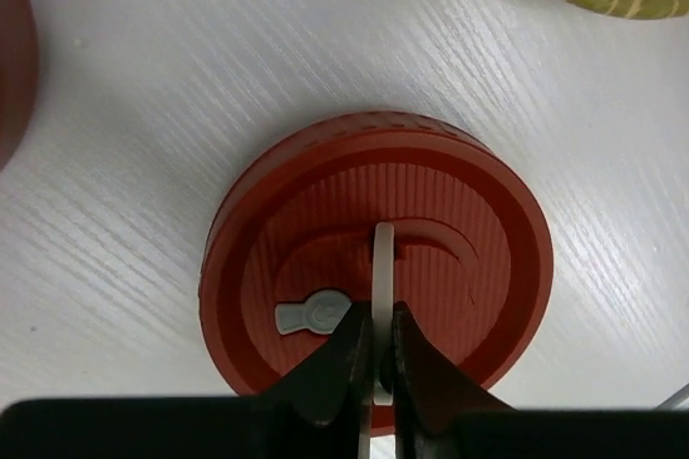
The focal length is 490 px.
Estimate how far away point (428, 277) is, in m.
0.157
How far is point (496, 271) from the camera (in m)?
0.165
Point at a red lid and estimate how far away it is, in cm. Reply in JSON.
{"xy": [290, 236], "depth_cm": 14.4}
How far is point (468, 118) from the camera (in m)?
0.168
